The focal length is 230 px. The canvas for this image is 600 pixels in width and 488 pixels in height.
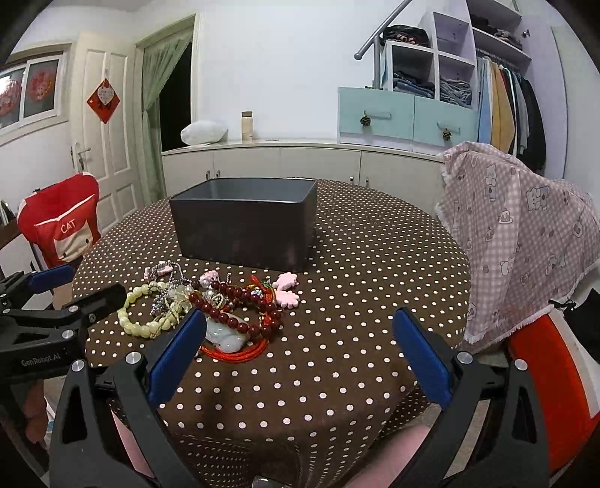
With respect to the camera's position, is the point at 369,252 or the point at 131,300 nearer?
the point at 131,300

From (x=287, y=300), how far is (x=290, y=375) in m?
0.063

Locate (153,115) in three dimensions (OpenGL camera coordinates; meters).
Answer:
(-1.583, 1.404, -1.855)

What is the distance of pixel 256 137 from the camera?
57.42 inches

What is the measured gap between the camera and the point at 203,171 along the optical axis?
3.785ft

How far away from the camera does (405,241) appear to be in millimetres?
268

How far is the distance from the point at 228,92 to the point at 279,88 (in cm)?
38.8

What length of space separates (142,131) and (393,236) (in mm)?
2561

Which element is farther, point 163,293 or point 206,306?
point 163,293

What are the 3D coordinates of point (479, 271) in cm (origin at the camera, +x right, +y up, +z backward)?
(57.3, -8.6, -56.9)

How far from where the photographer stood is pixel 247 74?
125.3 cm

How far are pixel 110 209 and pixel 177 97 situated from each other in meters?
1.260

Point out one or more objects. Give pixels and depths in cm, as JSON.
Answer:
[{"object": "dark box", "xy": [244, 229], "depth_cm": 20.4}, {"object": "polka-dot table", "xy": [356, 300], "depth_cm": 18.3}]

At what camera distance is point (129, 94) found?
1.397 meters

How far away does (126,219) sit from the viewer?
0.348 m

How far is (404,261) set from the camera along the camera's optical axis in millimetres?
229

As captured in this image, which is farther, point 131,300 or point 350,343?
point 131,300

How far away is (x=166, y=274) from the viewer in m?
0.207
